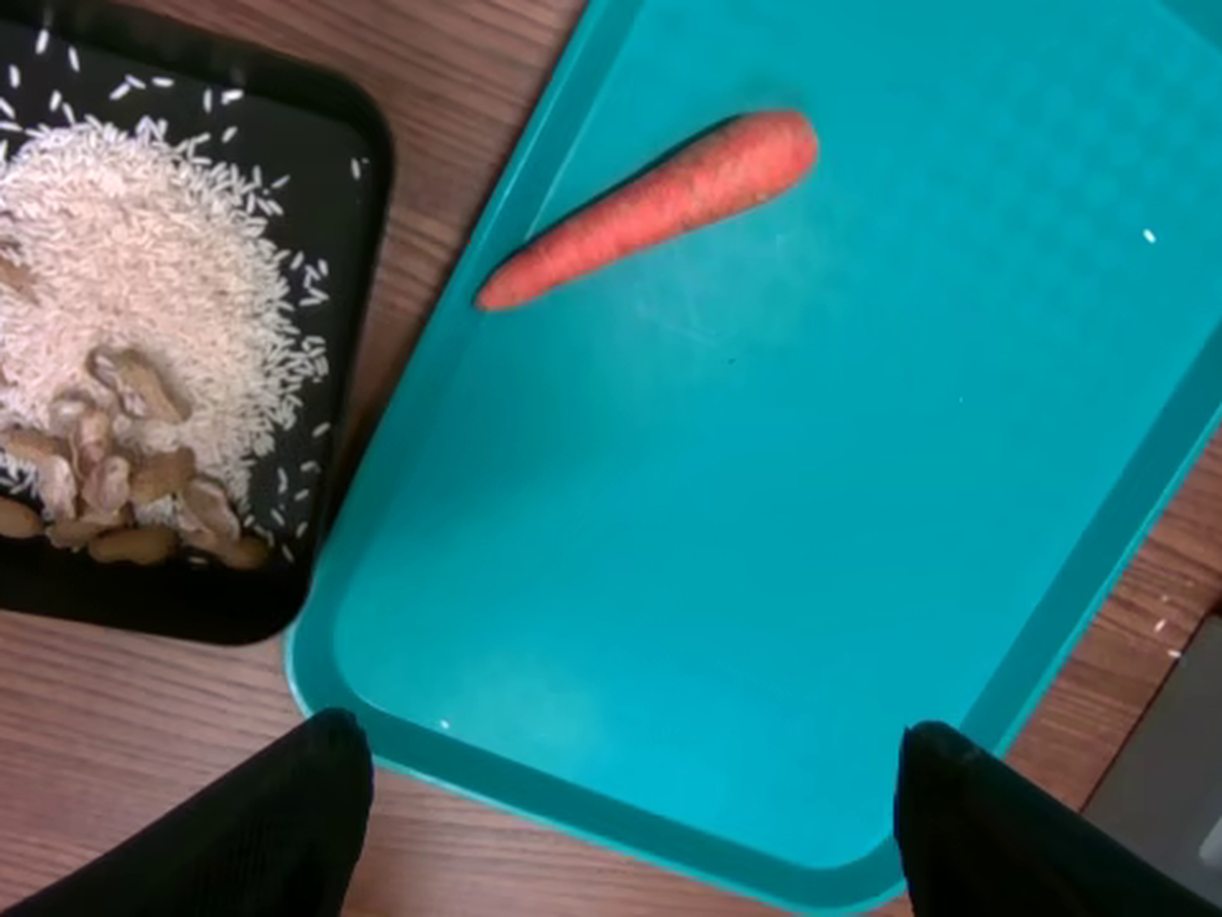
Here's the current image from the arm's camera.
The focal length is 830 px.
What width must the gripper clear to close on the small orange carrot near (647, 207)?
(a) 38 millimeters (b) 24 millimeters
(b)
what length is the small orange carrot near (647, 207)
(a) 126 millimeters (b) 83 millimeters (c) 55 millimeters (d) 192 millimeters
(a)
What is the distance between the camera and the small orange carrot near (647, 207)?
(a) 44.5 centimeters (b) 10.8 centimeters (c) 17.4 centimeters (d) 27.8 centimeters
(d)
